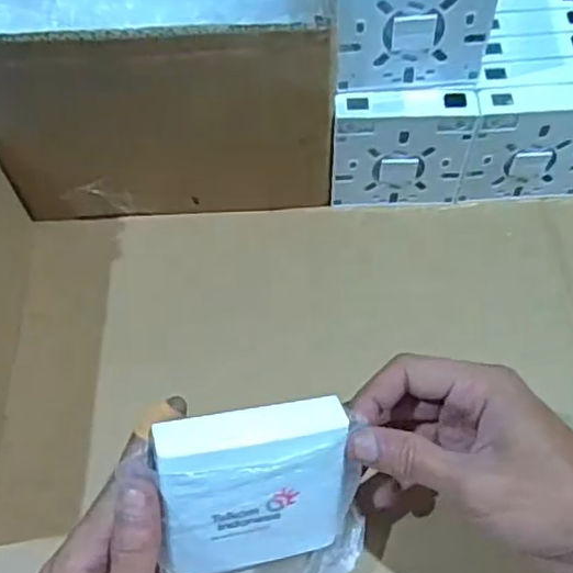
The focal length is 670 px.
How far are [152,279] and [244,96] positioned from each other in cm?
14.8

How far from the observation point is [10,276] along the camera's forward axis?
46.4 centimetres

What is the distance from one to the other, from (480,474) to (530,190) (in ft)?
0.843

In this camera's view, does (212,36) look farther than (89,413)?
No

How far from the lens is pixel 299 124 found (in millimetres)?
407

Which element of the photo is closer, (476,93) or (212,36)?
(212,36)

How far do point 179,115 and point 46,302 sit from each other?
0.153m

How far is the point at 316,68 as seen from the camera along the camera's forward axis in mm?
369

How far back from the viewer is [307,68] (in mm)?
368

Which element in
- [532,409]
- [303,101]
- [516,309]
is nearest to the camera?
[532,409]

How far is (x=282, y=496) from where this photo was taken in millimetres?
309

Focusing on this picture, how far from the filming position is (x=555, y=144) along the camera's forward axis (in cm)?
43.1

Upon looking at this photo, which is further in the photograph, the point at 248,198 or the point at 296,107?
the point at 248,198

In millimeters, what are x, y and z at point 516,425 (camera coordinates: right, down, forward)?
(100, 60, 284)

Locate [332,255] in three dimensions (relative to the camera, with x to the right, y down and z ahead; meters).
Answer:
(0.032, -0.021, 0.477)

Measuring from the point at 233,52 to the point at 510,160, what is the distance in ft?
0.645

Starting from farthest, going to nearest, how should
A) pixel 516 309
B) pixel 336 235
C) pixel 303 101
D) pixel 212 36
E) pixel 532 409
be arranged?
pixel 336 235 > pixel 516 309 > pixel 303 101 > pixel 212 36 > pixel 532 409

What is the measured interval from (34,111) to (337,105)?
0.172 meters

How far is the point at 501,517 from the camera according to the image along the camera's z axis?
271 millimetres

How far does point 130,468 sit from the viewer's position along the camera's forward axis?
0.292 m

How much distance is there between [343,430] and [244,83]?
0.643 ft

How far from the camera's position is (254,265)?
481mm

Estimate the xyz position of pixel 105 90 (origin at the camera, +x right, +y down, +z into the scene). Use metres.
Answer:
(-0.097, -0.105, 0.383)
